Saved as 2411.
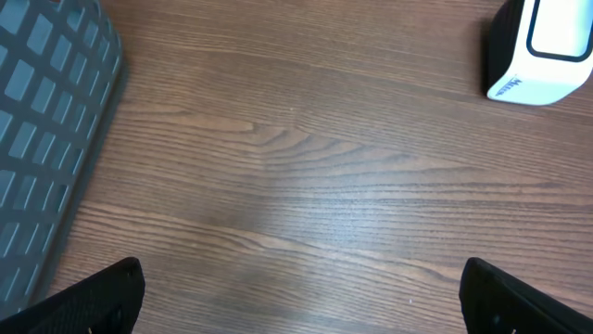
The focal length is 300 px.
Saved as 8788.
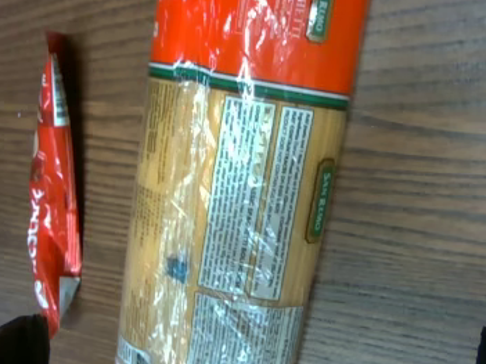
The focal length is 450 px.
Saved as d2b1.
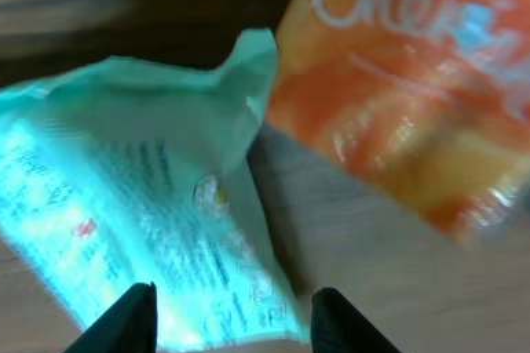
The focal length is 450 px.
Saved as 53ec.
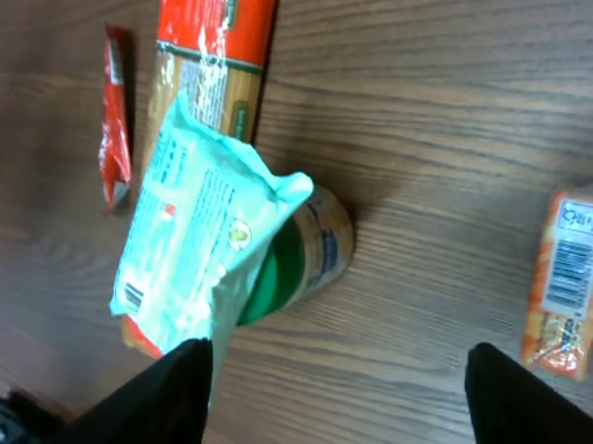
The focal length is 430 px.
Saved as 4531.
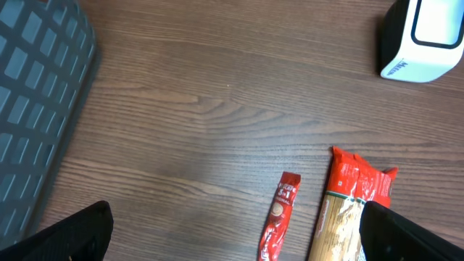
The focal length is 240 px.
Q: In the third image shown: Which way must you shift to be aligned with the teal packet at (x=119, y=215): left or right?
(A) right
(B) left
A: B
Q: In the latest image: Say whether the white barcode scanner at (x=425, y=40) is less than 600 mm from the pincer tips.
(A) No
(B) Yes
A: B
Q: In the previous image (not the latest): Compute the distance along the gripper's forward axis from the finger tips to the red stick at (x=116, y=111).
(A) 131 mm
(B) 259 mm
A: B
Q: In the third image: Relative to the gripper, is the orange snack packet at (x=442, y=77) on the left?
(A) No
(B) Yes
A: A
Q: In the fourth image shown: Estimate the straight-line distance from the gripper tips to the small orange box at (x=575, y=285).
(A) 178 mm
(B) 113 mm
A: B
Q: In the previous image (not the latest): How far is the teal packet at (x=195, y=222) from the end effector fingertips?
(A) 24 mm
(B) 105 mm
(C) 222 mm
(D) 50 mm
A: B
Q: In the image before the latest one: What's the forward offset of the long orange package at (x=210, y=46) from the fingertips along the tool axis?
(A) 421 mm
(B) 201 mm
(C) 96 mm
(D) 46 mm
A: B
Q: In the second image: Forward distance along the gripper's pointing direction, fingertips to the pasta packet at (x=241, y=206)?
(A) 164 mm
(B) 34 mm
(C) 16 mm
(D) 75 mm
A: D
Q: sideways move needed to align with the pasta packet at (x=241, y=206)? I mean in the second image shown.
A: Left by 9 mm
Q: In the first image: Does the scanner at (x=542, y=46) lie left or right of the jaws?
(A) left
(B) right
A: B
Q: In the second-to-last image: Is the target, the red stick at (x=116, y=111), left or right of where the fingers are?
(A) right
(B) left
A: B
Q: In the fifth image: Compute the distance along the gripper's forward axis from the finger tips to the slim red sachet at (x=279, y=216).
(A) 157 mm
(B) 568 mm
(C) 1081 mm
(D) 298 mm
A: A
